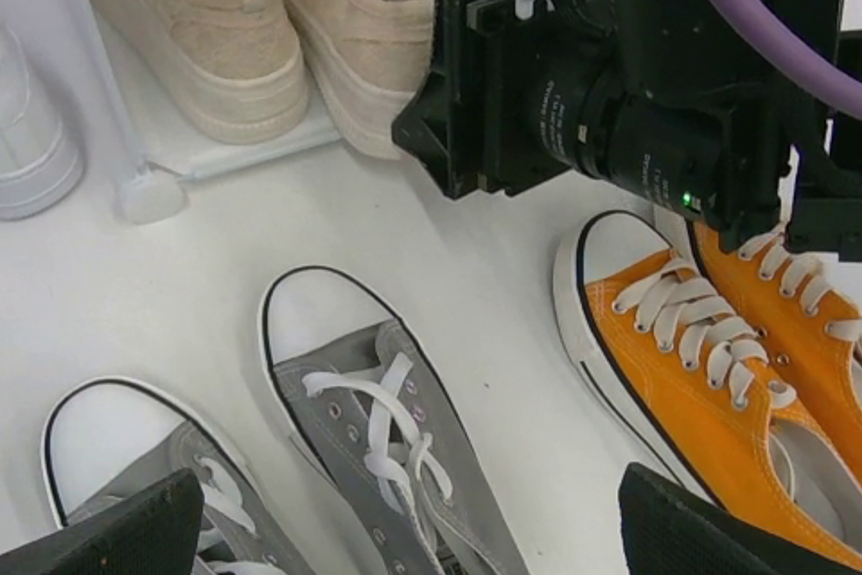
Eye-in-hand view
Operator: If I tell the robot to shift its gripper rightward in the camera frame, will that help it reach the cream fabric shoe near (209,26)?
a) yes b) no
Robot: b
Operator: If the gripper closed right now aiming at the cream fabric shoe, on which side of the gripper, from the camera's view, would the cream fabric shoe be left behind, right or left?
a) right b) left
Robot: b
